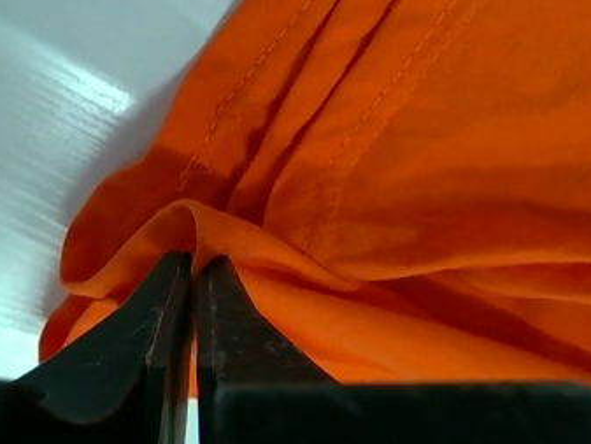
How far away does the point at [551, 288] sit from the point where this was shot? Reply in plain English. Maybe 22.8 cm.
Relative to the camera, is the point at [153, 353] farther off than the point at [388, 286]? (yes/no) no
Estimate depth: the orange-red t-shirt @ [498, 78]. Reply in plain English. It's roughly 17.8 cm from the lens.
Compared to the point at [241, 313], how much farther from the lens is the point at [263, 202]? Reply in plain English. I'd say 7.6 cm.
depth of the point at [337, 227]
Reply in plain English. I'd say 19.2 cm.
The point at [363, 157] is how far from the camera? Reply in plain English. The camera is 18.2 cm from the point at [363, 157].
